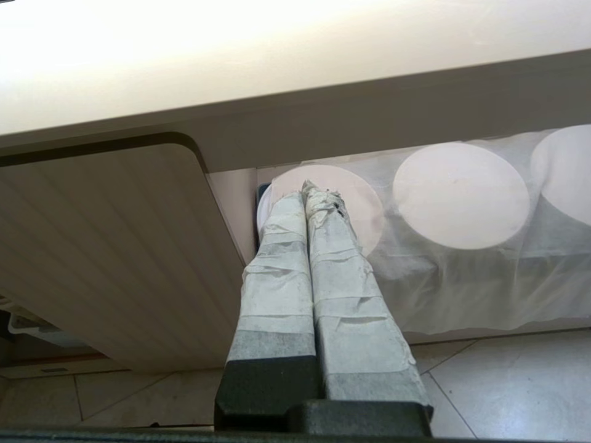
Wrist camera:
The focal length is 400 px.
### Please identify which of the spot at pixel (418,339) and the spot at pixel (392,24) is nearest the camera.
the spot at pixel (392,24)

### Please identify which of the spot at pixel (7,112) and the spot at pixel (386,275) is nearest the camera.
the spot at pixel (7,112)

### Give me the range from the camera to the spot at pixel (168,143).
386 mm

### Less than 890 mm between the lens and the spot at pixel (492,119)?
yep

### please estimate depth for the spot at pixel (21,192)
425 mm

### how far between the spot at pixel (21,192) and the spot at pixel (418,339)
966 mm

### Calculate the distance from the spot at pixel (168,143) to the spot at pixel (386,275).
491 mm

